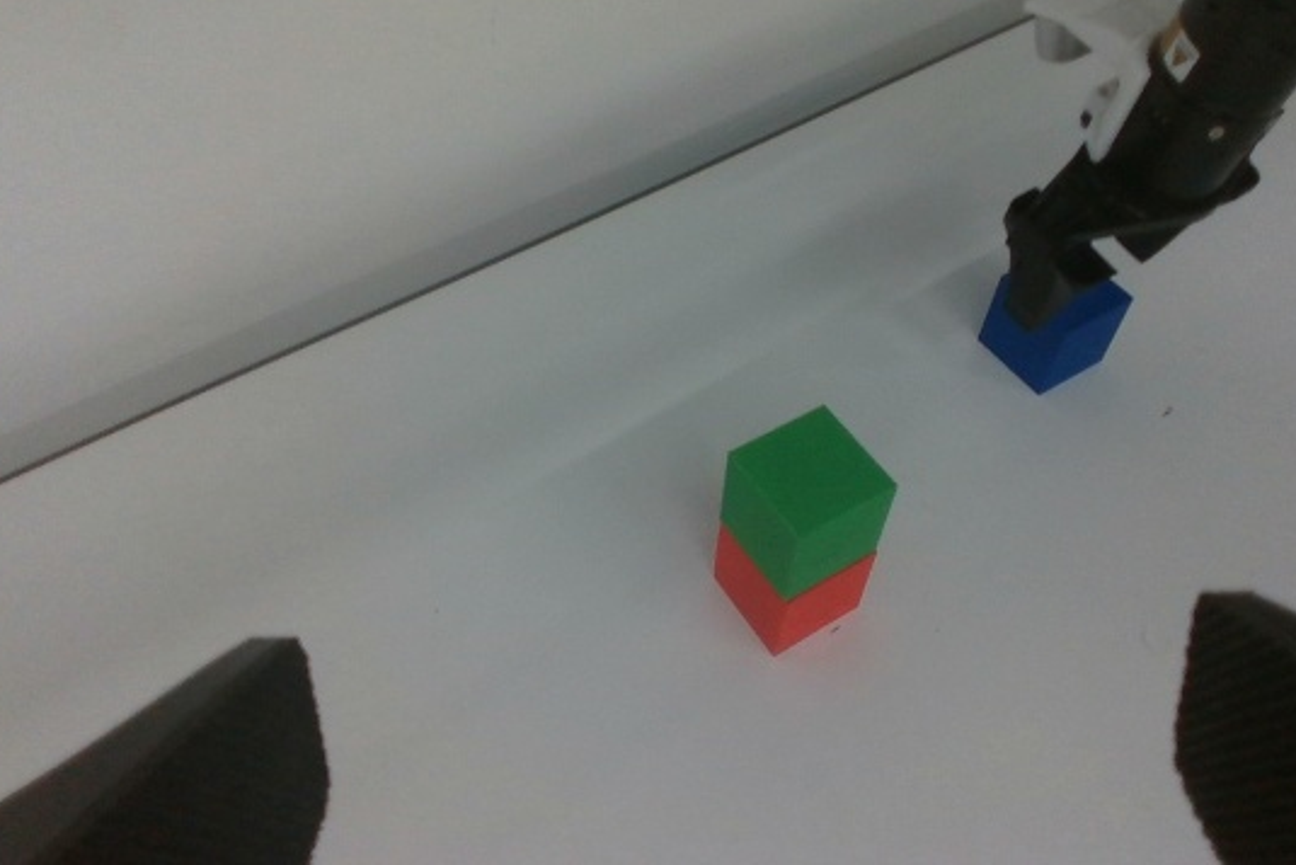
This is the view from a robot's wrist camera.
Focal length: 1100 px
Prompt: In this wrist-camera shot, is the green cube at (x=810, y=490) to the right or the left of the blue cube at (x=1052, y=352)?
(A) left (B) right
Response: (A)

Prompt: Is the green cube at (x=810, y=490) wider than 0.1 m across?
(A) No (B) Yes
Response: (A)

Prompt: On screen, must the blue cube at (x=1052, y=352) move down or up to reach the green cube at (x=810, y=490)?
(A) up (B) down
Response: (B)

